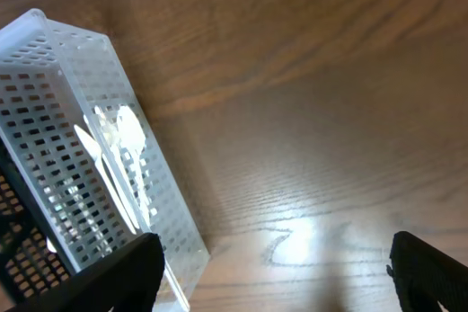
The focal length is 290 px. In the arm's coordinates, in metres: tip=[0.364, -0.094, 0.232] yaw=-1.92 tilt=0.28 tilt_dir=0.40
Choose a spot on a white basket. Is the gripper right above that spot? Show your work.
White basket: pixel (59, 87)
Going straight down, the gripper lands at: (314, 132)
Error right in the picture ≈ -0.329 m
Error up in the picture ≈ 0.048 m
Picture right, in the arm's axes = (cos(yaw), sin(yaw)) = (cos(-1.92), sin(-1.92)) = (-0.342, -0.940)
Picture up, in the arm's axes = (-sin(yaw), cos(yaw)) = (0.940, -0.342)
Move = error right * picture right + error up * picture up = -0.329 * (-0.342, -0.940) + 0.048 * (0.940, -0.342) = (0.158, 0.293) m
Goal = tip + move = (0.364, -0.094) + (0.158, 0.293) = (0.522, 0.199) m
Length of the move = sqrt(0.158^2 + 0.293^2) = 0.333 m
Lined up (within 0.02 m)? 0.333 >= 0.02, so no
